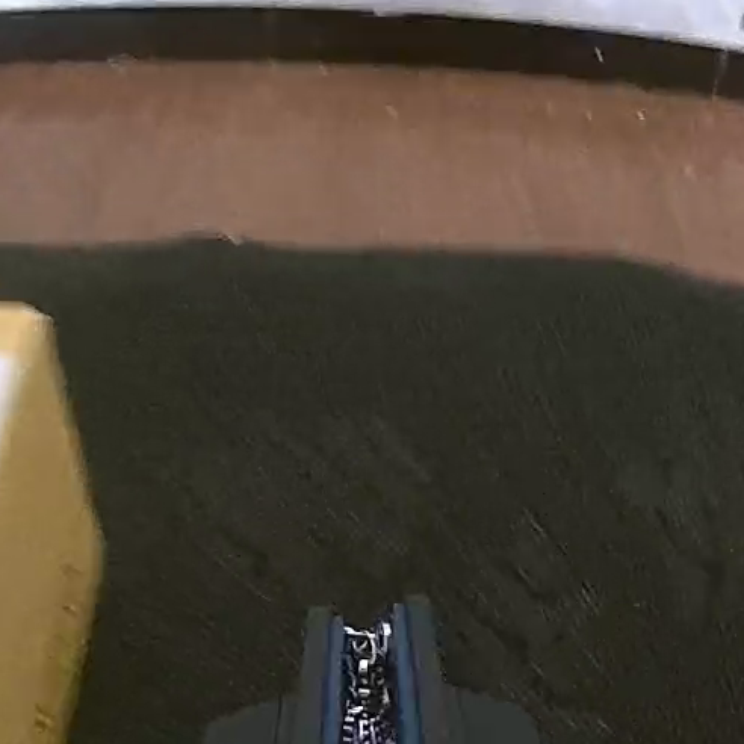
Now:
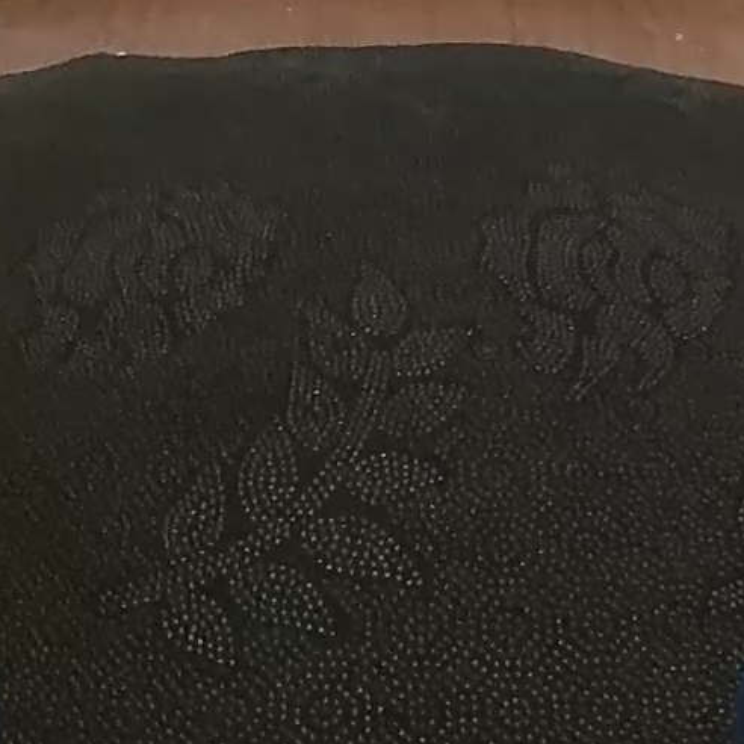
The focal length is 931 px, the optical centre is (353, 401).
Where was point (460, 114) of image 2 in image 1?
[583, 343]
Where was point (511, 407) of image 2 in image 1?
[661, 659]
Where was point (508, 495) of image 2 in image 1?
out of view
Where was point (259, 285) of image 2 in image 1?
[423, 531]
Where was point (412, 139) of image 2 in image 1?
[543, 372]
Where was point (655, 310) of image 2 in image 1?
out of view
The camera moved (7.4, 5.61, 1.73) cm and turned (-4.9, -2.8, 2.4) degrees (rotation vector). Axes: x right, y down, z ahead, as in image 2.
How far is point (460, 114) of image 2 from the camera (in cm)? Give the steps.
In image 1: (583, 343)
Lens distortion: too large to triangulate
Depth ≈ 37.4 cm
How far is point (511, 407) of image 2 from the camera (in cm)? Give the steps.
In image 1: (661, 659)
Lens distortion: too large to triangulate
Depth ≈ 27.9 cm
